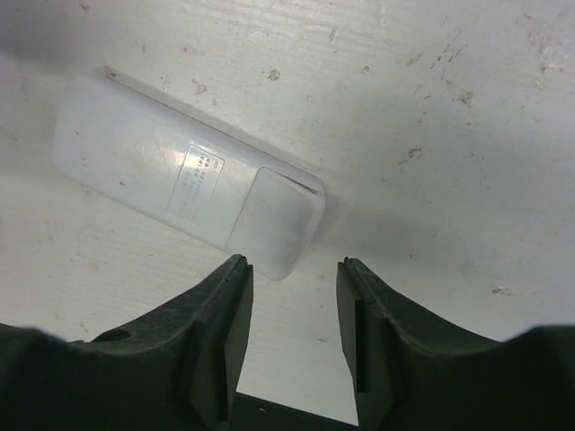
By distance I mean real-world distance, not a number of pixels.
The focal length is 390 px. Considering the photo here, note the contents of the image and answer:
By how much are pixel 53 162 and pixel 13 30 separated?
6.8 centimetres

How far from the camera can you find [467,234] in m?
0.199

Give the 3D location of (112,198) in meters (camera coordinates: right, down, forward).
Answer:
(-0.087, -0.008, 0.199)

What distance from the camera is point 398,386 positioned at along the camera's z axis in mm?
60

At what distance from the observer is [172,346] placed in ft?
0.211

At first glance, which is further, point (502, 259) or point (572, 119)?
point (502, 259)

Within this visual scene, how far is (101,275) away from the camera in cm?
23.6

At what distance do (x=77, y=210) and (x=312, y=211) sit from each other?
13.5 centimetres

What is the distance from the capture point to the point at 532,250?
19.7 cm

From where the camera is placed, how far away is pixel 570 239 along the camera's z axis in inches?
7.57

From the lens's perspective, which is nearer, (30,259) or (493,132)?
(493,132)

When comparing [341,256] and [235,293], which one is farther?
[341,256]

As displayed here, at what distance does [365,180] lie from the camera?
19.7cm

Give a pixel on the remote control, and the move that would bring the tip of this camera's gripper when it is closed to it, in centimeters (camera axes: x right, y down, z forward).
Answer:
(184,184), offset (-5.2, -3.3, 4.2)

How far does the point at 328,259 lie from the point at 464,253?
0.237 feet

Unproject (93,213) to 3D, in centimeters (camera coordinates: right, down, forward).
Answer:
(-10.9, -0.1, 22.3)

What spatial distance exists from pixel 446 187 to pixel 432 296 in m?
0.063

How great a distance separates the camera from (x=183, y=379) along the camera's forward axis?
0.205ft
